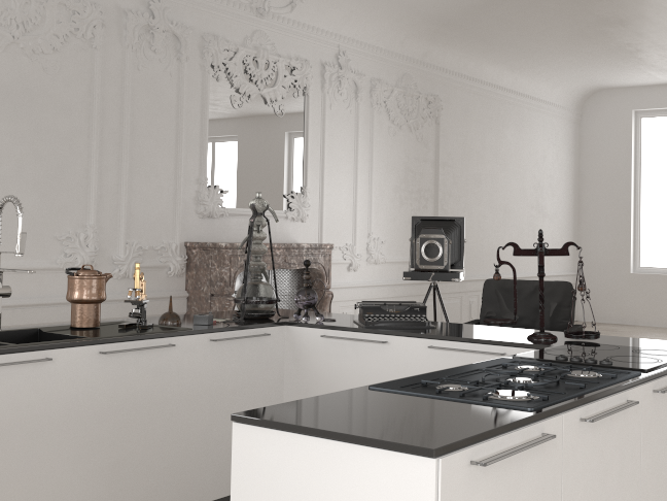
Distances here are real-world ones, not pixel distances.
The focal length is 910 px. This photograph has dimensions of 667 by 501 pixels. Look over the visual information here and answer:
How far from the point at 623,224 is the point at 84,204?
9814 mm

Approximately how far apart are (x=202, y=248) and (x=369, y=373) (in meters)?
3.88

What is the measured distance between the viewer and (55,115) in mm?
6952

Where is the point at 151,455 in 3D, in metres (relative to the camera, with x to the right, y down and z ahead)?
(-0.77, 0.86, 3.96)

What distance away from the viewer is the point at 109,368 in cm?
377

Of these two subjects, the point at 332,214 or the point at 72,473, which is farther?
the point at 332,214

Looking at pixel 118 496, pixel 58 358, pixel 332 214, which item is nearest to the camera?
pixel 58 358

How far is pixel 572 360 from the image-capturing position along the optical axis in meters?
3.24

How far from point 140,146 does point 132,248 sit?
0.85 m

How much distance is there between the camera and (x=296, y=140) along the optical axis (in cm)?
918

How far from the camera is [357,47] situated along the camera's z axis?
32.5 ft

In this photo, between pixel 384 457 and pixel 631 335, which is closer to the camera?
pixel 384 457

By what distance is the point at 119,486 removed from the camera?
3.84m

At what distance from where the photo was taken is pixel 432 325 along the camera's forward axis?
4.47m

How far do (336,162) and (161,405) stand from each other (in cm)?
596

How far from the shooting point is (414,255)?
339 inches

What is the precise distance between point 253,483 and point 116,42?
584 centimetres

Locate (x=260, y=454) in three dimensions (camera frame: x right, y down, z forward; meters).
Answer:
(-0.17, 0.48, 2.19)

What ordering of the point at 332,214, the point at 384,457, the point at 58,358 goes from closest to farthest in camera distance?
the point at 384,457 → the point at 58,358 → the point at 332,214

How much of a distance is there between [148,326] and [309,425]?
221cm

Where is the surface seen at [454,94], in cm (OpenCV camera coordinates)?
(156, -202, 1162)

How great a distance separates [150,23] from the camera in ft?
24.8

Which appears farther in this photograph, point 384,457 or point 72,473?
point 72,473
